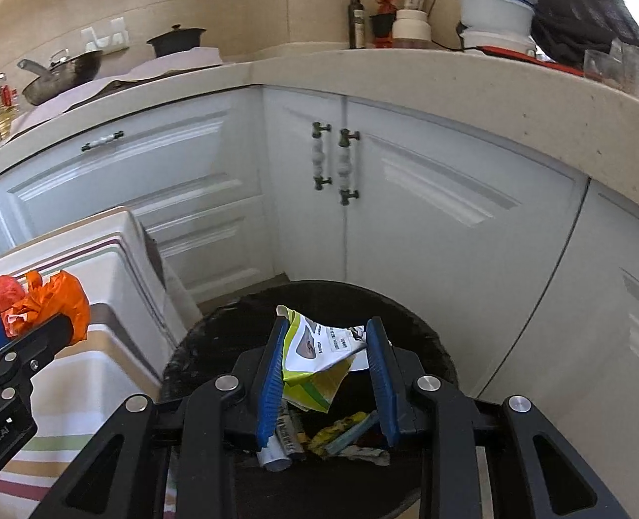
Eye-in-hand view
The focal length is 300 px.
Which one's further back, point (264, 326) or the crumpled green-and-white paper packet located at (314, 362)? point (264, 326)
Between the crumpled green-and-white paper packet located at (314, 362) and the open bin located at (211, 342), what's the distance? 234 millimeters
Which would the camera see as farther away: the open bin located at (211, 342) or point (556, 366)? the open bin located at (211, 342)
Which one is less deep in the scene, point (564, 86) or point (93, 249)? point (564, 86)
